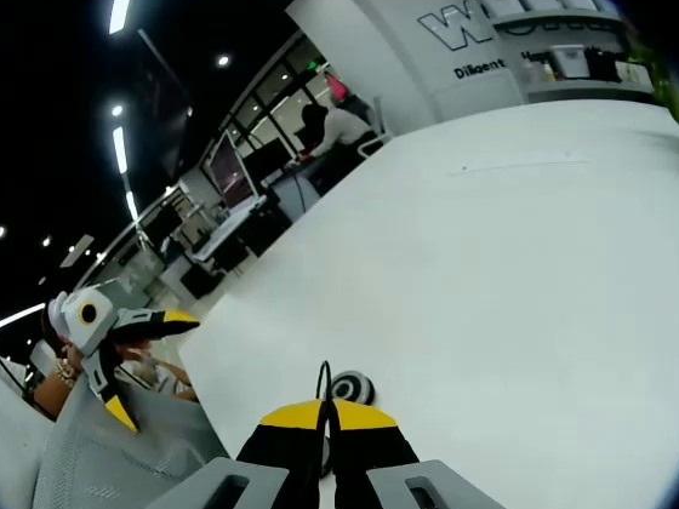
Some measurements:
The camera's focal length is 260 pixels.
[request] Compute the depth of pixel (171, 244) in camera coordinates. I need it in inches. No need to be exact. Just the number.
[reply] 126
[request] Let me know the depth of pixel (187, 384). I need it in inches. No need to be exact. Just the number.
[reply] 28
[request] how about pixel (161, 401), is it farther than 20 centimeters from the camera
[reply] Yep.
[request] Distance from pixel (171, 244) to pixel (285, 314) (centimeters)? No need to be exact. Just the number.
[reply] 370
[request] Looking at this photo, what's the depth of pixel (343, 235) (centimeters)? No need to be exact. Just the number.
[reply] 48
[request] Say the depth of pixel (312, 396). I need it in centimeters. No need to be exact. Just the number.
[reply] 22
